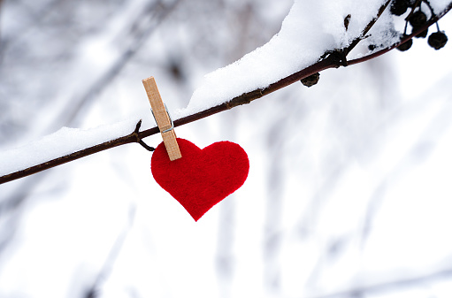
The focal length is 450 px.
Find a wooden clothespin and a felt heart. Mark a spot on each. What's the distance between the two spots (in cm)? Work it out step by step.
Wooden clothespin: at (162, 118), depth ≈ 22.3 cm
Felt heart: at (201, 173), depth ≈ 26.1 cm
Offset across the image ≈ 3.4 cm
Depth offset = 26.1 - 22.3 = 3.8 cm
Total distance = √(offset across the image² + depth offset²) = √(3.4² + 3.8²) = 5.1 cm
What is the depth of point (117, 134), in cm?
22.6
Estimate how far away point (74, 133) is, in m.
0.233
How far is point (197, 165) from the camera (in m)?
0.259
